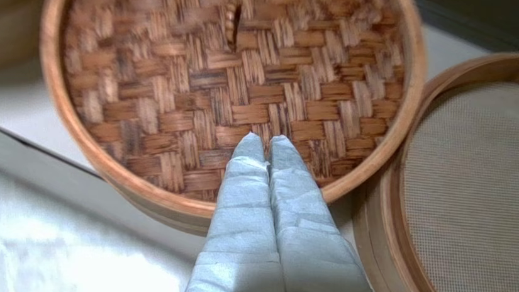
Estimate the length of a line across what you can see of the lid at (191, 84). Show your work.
Real size ≈ 25.2 cm
Endpoints: (47, 84), (423, 84)
Size in pixels = 423 - 47 = 376 px
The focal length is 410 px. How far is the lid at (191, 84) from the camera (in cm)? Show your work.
Distance = focal length × real size / size in pixels = 410 × 25.2 / 376 = 27.5 cm
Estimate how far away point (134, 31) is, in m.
0.29
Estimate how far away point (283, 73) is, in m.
0.28
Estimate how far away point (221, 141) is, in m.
0.27
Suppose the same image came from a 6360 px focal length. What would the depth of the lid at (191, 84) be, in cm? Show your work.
Distance = focal length × real size / size in pixels = 6360 × 25.2 / 376 = 426.3 cm
